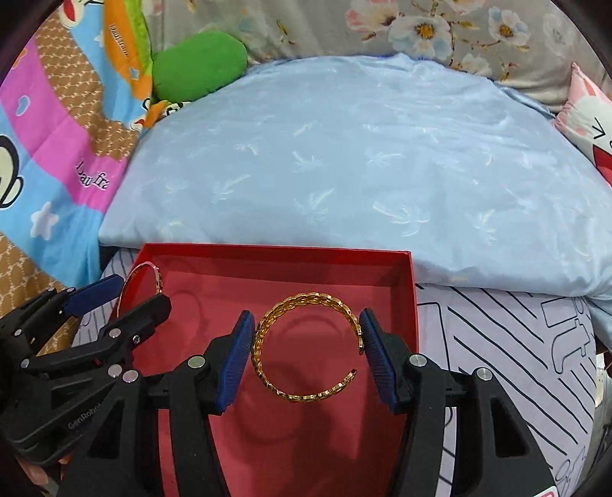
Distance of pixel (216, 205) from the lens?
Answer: About 22.8 cm from the camera.
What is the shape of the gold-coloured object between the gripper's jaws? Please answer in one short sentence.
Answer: It is a ring with a gap on one side.
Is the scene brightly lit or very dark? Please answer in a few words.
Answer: Brightly lit.
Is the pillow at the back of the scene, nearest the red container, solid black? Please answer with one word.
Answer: No
